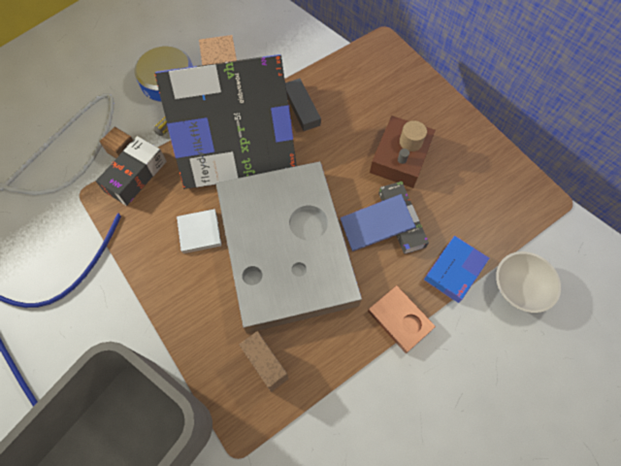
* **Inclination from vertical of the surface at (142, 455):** 90 degrees
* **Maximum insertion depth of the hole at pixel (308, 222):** 0.5 inches
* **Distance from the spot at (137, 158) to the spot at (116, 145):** 1.6 inches
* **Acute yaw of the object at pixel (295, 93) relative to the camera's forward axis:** 23 degrees
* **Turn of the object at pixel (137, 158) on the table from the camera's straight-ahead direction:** 31 degrees
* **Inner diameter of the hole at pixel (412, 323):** 0.9 inches
